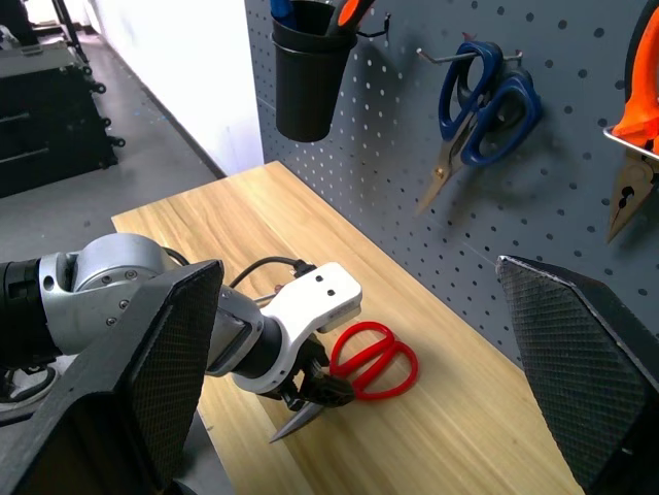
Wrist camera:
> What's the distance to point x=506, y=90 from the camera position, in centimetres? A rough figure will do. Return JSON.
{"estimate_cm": 27}
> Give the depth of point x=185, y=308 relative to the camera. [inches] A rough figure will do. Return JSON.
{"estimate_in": 3}
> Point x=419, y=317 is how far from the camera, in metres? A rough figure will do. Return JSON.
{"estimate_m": 0.46}
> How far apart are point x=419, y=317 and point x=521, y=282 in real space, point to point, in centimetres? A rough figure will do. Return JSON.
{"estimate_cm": 38}
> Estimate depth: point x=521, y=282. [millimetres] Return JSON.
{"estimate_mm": 92}
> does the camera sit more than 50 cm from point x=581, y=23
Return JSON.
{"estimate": false}
